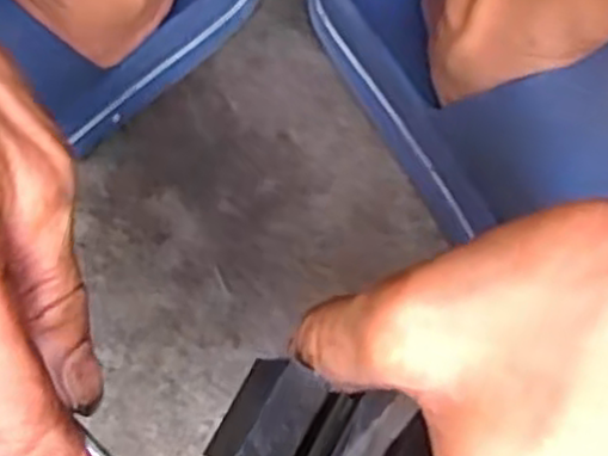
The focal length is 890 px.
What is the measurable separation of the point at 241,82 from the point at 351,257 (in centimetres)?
11.9

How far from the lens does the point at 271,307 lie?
40.4cm

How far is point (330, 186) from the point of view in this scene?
0.440m

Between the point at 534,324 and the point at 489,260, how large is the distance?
0.017 metres

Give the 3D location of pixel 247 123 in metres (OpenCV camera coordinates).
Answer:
(-0.030, -0.052, 0.461)

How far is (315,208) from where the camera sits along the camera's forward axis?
435mm

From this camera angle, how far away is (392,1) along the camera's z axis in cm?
46.9

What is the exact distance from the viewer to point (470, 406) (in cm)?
18.9

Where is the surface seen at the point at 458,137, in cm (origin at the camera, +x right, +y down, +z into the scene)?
(6.7, -3.9, 41.9)

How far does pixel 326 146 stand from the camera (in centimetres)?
45.4

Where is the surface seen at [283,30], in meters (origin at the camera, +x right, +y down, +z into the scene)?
(-0.013, -0.104, 0.490)

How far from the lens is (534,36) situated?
35.5 cm

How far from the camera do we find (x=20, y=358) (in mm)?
195

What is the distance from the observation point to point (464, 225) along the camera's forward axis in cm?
41.4

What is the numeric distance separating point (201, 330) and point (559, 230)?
226mm
